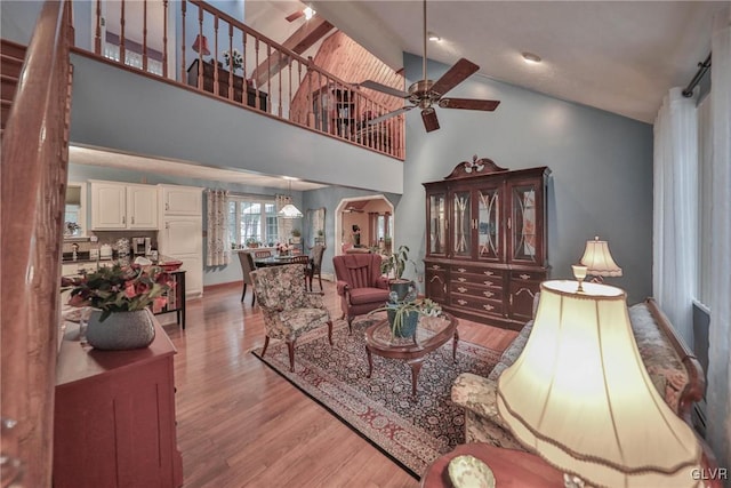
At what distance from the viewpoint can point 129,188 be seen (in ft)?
16.2

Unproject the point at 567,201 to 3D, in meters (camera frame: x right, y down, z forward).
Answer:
(2.68, -0.56, 3.82)

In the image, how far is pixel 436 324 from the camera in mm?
2971

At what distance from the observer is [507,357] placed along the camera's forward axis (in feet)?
6.84

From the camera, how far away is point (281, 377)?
269 centimetres

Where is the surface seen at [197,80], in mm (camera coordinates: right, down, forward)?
(-1701, -1649, 2898)

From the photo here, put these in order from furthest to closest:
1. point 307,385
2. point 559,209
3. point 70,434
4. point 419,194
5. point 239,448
point 419,194, point 559,209, point 307,385, point 239,448, point 70,434

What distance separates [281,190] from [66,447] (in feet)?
22.2

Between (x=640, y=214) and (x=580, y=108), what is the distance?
1.49 metres

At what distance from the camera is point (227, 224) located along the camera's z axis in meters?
6.52

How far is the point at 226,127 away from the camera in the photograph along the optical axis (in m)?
2.86

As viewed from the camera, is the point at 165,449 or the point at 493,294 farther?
the point at 493,294

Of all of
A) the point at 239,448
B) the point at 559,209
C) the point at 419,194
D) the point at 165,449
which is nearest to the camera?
the point at 165,449

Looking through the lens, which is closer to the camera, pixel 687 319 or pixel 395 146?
pixel 687 319

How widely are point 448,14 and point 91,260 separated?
19.8ft

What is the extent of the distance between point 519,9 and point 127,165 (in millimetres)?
5793

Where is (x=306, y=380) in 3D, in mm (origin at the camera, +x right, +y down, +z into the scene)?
(-538, 1243, 2625)

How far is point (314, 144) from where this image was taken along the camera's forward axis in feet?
12.0

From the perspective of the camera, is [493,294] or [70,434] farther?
[493,294]

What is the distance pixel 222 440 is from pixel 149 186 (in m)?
4.94

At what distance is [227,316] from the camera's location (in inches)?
178

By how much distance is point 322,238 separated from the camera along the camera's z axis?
24.7 ft

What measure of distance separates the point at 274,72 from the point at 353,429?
5.27 m
